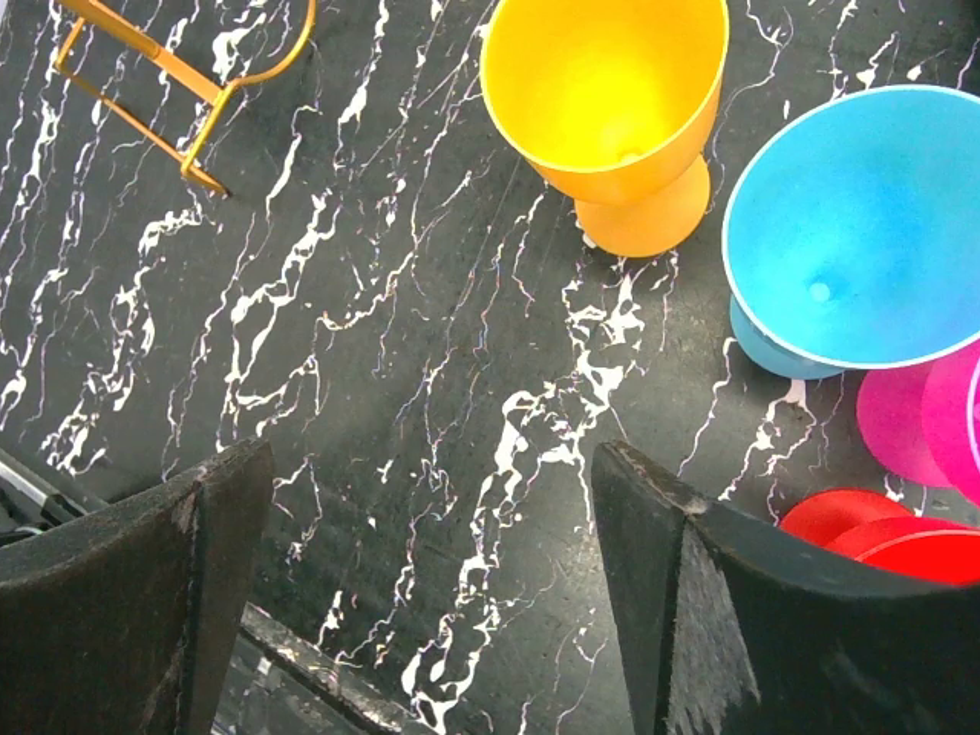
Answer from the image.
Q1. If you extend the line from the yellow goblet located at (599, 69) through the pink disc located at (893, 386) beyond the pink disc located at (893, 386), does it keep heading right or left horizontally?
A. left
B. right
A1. B.

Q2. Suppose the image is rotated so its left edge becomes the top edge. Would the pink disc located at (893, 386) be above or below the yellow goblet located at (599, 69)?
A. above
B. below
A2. B.

